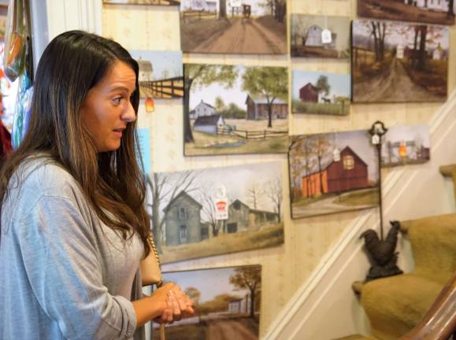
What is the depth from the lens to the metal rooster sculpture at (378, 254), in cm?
224.4
